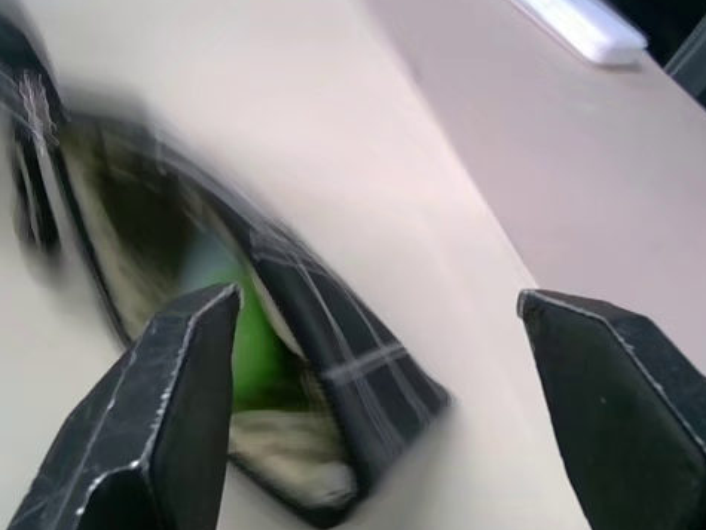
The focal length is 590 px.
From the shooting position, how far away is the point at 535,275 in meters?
0.365

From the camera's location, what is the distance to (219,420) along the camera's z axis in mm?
82

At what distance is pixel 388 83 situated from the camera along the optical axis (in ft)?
1.446

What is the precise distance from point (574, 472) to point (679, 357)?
2.5 cm

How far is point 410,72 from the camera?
0.468 m

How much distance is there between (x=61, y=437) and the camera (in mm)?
63

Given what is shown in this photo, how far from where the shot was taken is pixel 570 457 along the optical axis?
88 millimetres

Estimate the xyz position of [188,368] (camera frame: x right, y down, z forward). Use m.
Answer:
(-0.020, 0.013, 0.072)

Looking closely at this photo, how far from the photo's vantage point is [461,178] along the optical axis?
0.399 metres

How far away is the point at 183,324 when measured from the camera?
0.078 meters

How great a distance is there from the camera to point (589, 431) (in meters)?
0.082

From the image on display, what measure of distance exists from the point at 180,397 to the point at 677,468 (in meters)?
0.055

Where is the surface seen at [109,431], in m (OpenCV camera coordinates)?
(-0.026, 0.018, 0.062)

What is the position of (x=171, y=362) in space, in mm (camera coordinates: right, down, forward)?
(-22, 12, 71)
